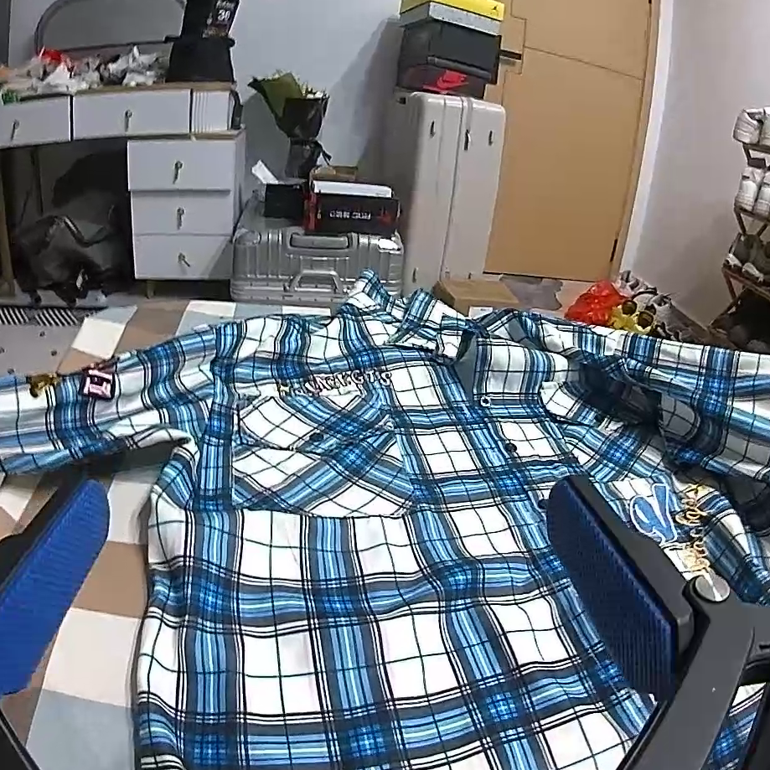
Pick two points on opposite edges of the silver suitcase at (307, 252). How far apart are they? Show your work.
Actual size ~ 44.0 cm
Endpoints: (234, 248), (403, 259)
Apparent size = sqrt((403 - 234)**2 + (259 - 248)**2) = 169 px
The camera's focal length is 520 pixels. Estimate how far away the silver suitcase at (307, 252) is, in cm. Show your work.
Distance from the camera = focal length * actual size / apparent size = 520 * 44.0 / 169 = 135.4 cm
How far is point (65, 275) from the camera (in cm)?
159.7
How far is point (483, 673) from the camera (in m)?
0.24
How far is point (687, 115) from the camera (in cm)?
166.7
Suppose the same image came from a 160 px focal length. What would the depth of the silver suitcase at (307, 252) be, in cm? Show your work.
Distance from the camera = focal length * actual size / apparent size = 160 * 44.0 / 169 = 41.7 cm
